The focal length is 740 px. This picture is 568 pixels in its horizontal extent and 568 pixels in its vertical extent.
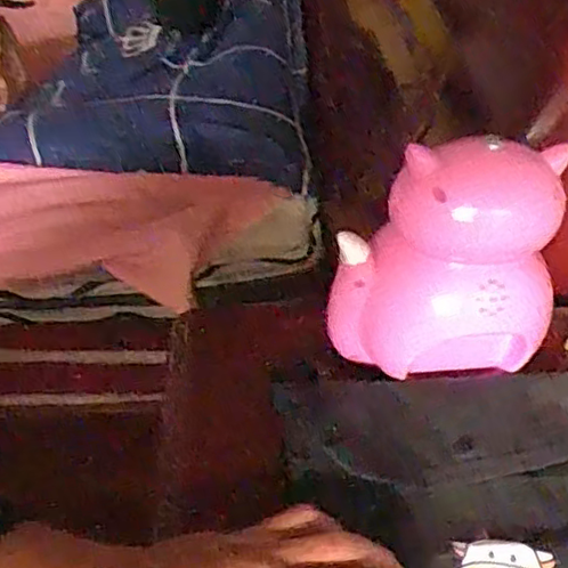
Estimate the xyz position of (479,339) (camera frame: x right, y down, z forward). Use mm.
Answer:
(114, 32, 427)

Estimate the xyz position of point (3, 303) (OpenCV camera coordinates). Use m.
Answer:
(-0.249, 0.018, 0.672)

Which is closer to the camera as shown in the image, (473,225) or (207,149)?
(473,225)

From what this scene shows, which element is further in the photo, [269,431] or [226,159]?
[226,159]

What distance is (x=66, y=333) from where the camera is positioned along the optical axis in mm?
684

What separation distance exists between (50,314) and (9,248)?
7.6 centimetres

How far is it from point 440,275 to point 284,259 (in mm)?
303

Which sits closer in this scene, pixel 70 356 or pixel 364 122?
pixel 70 356

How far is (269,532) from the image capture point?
35.7 cm

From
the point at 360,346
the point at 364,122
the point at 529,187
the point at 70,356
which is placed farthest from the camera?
the point at 364,122

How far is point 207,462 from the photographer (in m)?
0.733

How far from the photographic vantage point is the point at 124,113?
81.4cm

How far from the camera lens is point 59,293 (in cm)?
67.7

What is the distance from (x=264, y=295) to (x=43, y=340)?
0.203m

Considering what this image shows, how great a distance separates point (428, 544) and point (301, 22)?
0.855m

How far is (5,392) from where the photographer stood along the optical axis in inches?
26.86

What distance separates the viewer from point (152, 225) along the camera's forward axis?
2.308 ft

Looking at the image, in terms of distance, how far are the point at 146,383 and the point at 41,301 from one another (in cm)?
12.0

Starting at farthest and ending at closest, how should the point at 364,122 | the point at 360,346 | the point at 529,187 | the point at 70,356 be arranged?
the point at 364,122 → the point at 70,356 → the point at 360,346 → the point at 529,187

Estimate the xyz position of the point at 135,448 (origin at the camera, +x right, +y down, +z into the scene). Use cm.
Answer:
(-14.4, 16.0, 72.4)

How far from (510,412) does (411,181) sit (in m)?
0.159

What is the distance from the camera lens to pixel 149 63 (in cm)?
93.3

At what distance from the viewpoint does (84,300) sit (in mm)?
684
